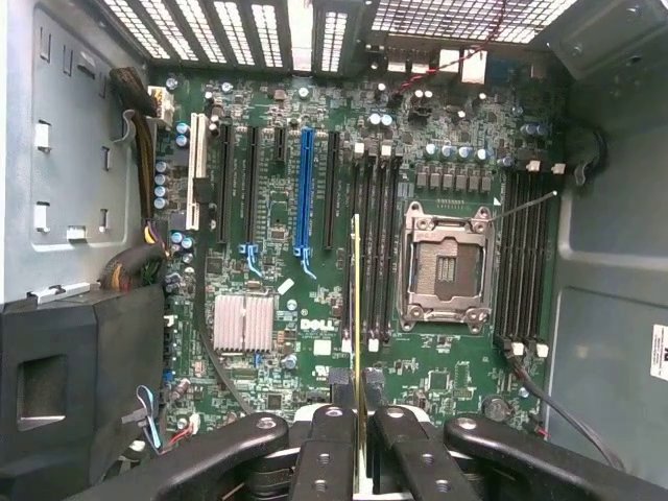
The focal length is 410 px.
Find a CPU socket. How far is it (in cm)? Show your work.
Pixel: (444, 286)
Opposite edges: (443, 321), (448, 216)
Size in the image = √((448 − 443)² + (321 − 216)²) = 105 px
Actual size ≈ 8.4 cm
Depth = focal length × actual size ÷ size in the image = 410 × 8.4 ÷ 105 = 32.8 cm
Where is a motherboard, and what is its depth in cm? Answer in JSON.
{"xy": [269, 161], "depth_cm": 31.9}
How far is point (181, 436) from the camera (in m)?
0.322
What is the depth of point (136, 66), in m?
0.287
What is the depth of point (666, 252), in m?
0.237
